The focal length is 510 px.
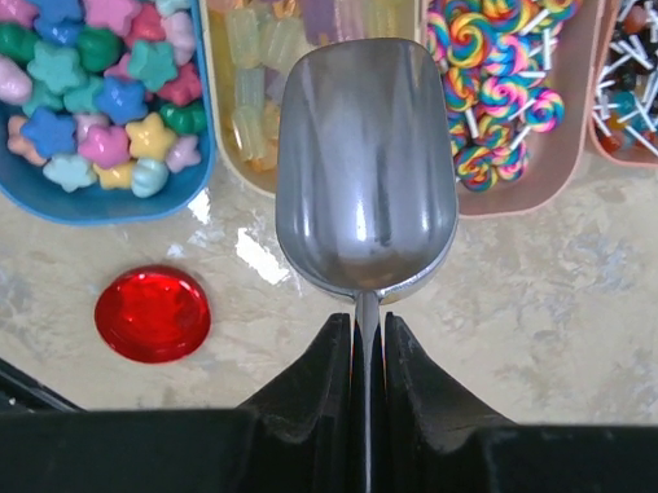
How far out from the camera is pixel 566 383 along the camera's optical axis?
1.365 ft

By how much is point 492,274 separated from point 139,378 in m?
0.25

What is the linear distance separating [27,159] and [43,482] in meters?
0.27

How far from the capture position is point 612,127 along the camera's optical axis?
30.9 cm

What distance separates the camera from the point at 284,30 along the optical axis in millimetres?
267

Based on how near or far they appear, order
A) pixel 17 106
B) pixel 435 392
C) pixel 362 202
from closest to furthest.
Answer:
1. pixel 435 392
2. pixel 362 202
3. pixel 17 106

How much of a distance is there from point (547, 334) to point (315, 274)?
314mm

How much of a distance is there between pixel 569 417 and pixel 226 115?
0.38 metres

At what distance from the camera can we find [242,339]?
34.5 cm

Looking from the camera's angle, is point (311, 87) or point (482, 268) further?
point (482, 268)

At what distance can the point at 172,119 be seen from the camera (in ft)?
0.86

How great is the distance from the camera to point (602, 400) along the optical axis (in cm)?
43.3

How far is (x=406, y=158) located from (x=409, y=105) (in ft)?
0.05

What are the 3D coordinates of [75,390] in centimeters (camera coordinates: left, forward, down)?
(16.2, 33.9, 9.3)

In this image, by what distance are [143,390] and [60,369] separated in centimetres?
5.1

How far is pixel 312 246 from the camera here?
137 mm

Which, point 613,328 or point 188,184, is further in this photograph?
point 613,328

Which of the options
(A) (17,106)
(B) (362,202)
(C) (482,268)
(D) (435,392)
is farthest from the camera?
(C) (482,268)

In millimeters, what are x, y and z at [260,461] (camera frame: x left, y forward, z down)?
(5, 40, 17)

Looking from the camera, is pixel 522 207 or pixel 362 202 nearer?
pixel 362 202

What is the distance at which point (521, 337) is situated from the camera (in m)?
0.39

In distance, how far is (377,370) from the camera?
0.375 feet

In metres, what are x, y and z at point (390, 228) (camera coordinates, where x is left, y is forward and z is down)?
(-0.016, 0.133, -0.005)
